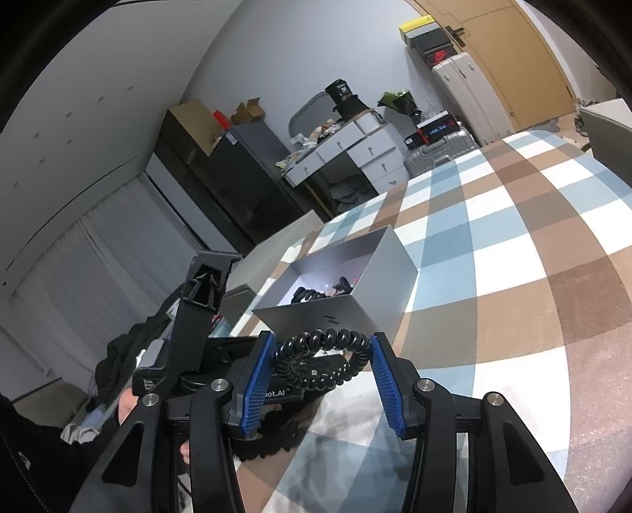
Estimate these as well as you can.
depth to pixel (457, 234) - 247 millimetres
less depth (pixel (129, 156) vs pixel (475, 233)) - pixel (475, 233)
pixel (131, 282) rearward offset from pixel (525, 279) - 2368 millimetres
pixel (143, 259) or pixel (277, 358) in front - pixel (277, 358)
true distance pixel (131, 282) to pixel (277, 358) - 3480 millimetres
